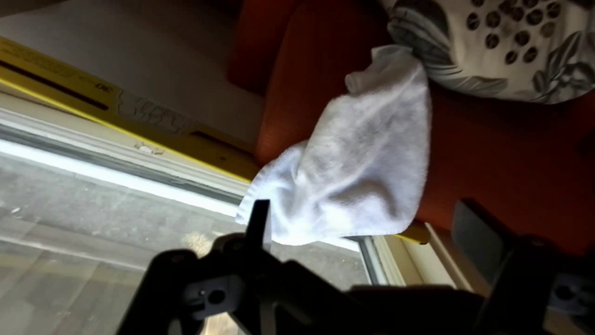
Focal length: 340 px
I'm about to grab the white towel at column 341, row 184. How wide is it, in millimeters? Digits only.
164
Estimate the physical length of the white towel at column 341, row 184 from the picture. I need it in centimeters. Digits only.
25.1
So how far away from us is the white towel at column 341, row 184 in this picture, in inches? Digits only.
15.6
